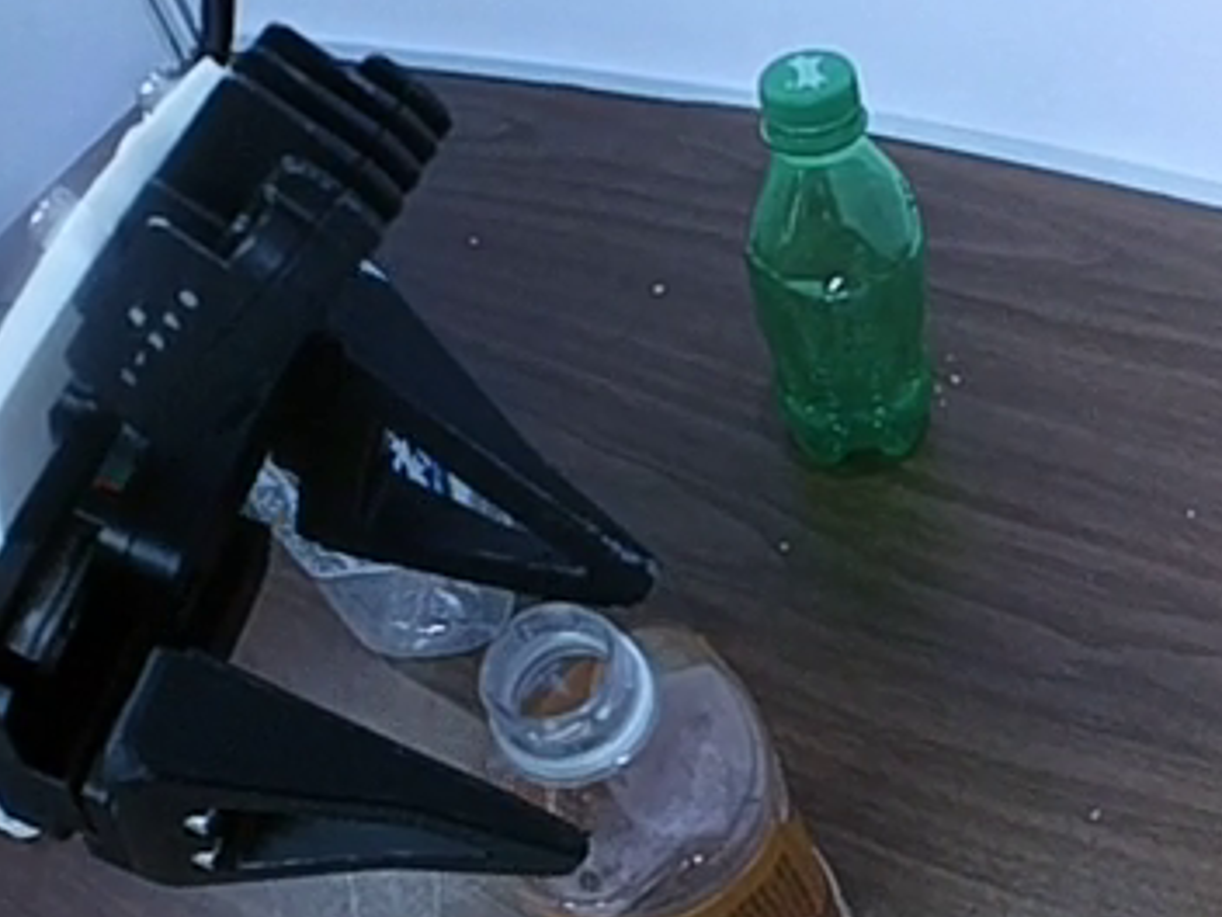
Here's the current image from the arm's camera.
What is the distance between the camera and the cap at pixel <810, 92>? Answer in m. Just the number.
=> 0.330
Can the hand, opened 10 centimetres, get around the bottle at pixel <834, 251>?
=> Yes
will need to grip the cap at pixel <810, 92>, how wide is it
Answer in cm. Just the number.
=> 2.8
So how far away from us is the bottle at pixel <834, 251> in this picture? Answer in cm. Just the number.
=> 36.3
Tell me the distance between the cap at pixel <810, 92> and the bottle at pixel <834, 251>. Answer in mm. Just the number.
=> 53
